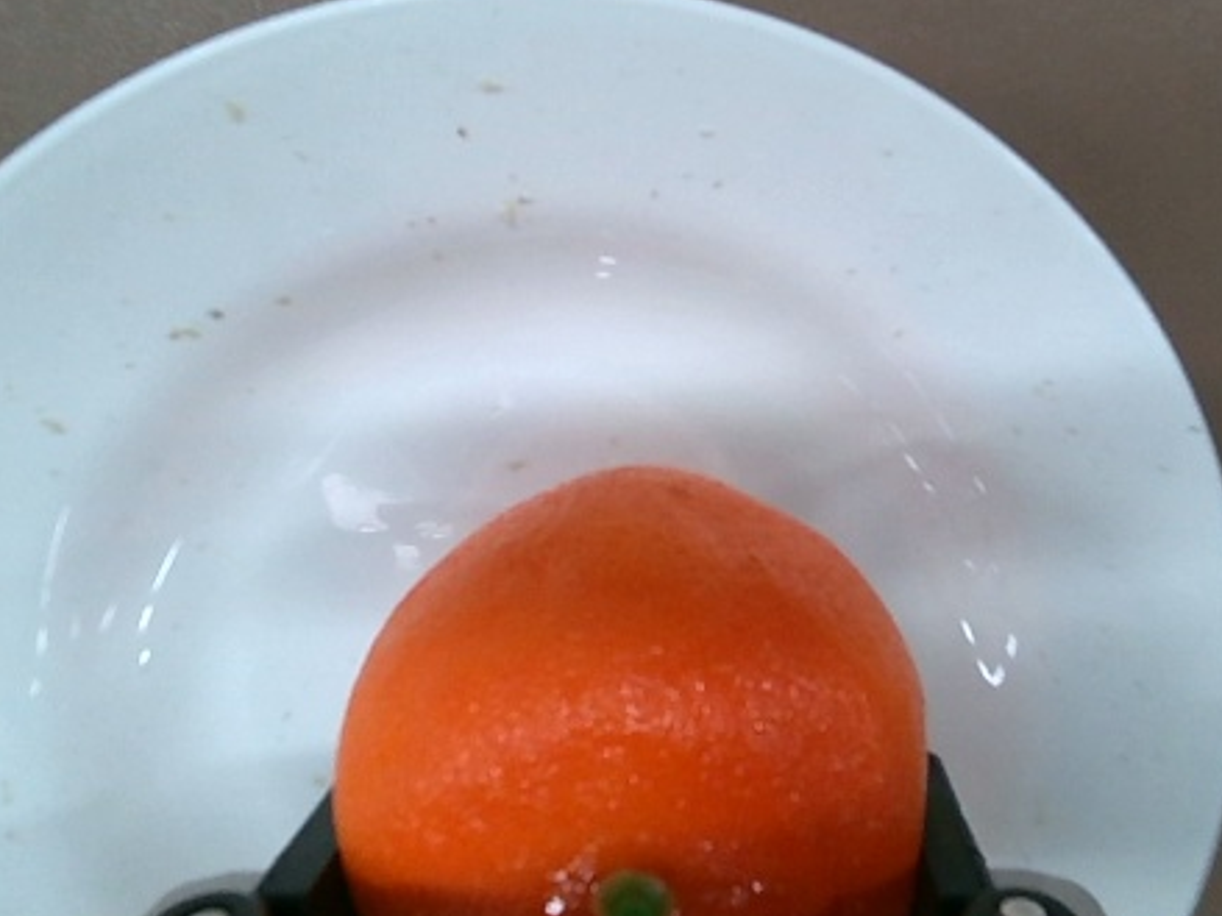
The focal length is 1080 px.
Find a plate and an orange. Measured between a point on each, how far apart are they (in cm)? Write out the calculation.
Plate: pixel (399, 260), depth: about 16.5 cm
Orange: pixel (633, 780), depth: about 11.0 cm
Offset in the image plane: about 7.2 cm
Depth offset = 16.5 - 11.0 = 5.5 cm
Straight-line distance = sqrt(offset in the image plane^2 + depth offset^2) = sqrt(7.2^2 + 5.5^2) = 9.1 cm
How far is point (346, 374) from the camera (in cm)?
17.1
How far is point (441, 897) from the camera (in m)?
0.11
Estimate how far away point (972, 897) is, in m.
0.12
